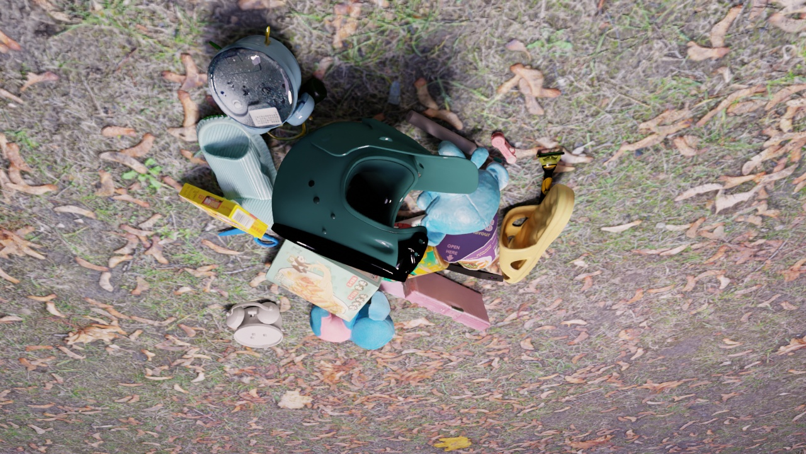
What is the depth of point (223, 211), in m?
0.91
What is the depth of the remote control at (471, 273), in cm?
112.6
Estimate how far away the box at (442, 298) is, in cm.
122.7
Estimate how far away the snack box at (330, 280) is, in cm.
111.1
